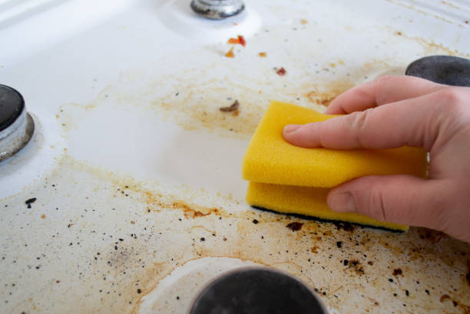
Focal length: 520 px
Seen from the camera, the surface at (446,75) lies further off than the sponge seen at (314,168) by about 8.5 cm.
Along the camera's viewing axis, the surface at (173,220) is 26.8 cm out.
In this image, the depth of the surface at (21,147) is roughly 28.4 cm.
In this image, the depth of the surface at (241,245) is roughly 26.0 cm.
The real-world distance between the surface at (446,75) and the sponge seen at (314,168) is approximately 14.3 cm.
